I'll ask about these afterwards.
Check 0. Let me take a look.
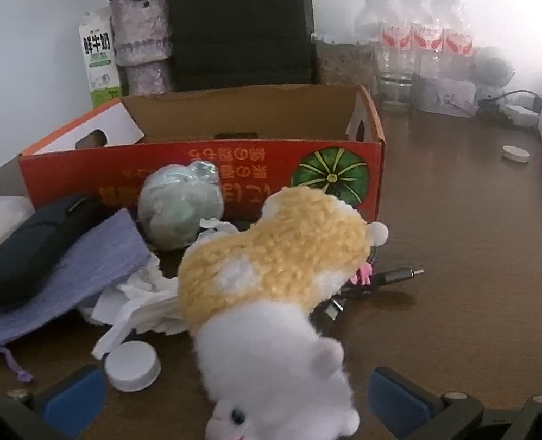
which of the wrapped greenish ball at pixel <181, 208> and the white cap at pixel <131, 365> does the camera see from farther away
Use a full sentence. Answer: Of the wrapped greenish ball at pixel <181, 208> and the white cap at pixel <131, 365>, the one with the larger depth is the wrapped greenish ball.
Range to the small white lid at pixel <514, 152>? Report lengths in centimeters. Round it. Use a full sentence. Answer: In this image, the depth of the small white lid at pixel <514, 152> is roughly 46 centimetres.
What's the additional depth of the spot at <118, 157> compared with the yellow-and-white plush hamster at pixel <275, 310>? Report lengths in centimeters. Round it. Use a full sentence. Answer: The camera's distance to the spot at <118, 157> is greater than its distance to the yellow-and-white plush hamster at pixel <275, 310> by 15 centimetres.
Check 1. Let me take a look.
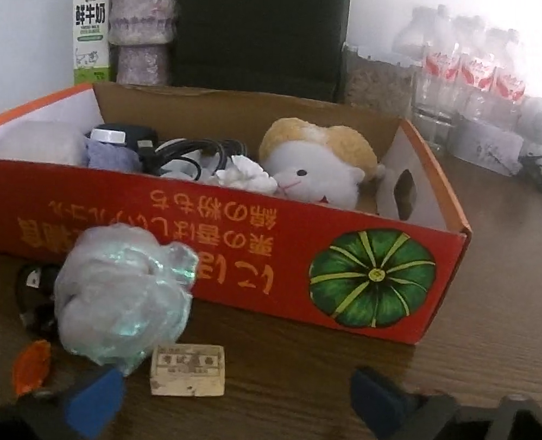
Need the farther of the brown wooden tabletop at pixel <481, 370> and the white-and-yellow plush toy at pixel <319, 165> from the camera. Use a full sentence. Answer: Between the brown wooden tabletop at pixel <481, 370> and the white-and-yellow plush toy at pixel <319, 165>, the one lying at greater depth is the white-and-yellow plush toy.
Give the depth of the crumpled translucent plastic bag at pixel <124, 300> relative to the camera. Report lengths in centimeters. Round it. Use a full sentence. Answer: The range from the camera to the crumpled translucent plastic bag at pixel <124, 300> is 14 centimetres.
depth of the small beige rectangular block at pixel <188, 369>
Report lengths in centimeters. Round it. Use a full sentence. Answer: From the viewpoint of this photo, the small beige rectangular block at pixel <188, 369> is 16 centimetres away.
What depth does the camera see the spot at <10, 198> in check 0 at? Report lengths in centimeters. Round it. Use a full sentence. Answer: The z-distance from the camera to the spot at <10, 198> in check 0 is 32 centimetres.
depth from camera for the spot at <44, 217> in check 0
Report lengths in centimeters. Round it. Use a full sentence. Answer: The camera sees the spot at <44, 217> in check 0 at a depth of 29 centimetres.
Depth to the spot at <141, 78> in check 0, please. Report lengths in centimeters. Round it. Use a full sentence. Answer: Seen from the camera, the spot at <141, 78> in check 0 lies at a depth of 76 centimetres.
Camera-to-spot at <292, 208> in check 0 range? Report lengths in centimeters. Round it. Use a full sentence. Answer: The spot at <292, 208> in check 0 appears at a camera distance of 20 centimetres.
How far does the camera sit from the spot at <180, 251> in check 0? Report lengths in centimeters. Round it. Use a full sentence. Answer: From where the picture was taken, the spot at <180, 251> in check 0 is about 30 centimetres away.
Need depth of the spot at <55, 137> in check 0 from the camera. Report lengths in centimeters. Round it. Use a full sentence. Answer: The spot at <55, 137> in check 0 sits 39 centimetres from the camera.
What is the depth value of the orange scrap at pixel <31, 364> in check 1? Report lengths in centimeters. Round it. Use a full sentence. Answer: The orange scrap at pixel <31, 364> in check 1 sits 15 centimetres from the camera.
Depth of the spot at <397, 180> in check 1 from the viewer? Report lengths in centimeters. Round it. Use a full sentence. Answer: The depth at the spot at <397, 180> in check 1 is 31 centimetres.
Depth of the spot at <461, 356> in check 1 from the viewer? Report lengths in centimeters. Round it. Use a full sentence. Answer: The picture puts the spot at <461, 356> in check 1 at a depth of 20 centimetres.
